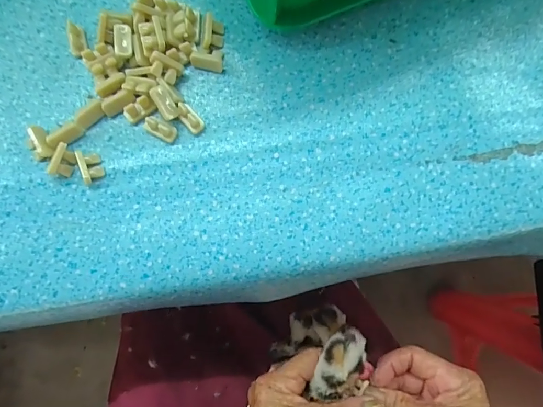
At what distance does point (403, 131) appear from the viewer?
199 mm

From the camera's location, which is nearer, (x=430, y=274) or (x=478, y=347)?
(x=478, y=347)

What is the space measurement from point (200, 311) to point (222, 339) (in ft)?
0.108

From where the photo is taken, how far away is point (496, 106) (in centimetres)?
19.8

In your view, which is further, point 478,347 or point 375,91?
point 478,347

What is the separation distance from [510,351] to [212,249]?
74.3 cm

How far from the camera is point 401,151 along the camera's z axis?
19.8cm

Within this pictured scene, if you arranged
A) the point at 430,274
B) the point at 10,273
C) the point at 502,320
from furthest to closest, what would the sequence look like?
1. the point at 430,274
2. the point at 502,320
3. the point at 10,273

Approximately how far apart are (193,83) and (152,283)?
0.109m

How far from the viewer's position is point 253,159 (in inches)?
7.79

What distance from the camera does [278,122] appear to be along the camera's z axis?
20.0 centimetres

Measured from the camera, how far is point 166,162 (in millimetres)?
198

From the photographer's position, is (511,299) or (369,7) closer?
(369,7)

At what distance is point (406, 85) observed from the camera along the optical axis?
0.201 metres

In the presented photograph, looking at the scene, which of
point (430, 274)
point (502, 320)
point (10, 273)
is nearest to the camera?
point (10, 273)

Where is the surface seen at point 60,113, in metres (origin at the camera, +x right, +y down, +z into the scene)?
(-0.114, -0.049, 0.200)

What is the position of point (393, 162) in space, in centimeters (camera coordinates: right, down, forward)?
(6.5, -2.2, 19.8)

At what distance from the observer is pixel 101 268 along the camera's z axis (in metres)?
0.190

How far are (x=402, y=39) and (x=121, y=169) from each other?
0.168 metres

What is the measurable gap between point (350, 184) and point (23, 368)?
959 mm

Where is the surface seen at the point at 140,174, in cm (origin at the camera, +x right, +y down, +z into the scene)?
(-7.0, -1.5, 19.7)

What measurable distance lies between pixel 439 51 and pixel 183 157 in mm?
150

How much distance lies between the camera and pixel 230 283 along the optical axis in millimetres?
194
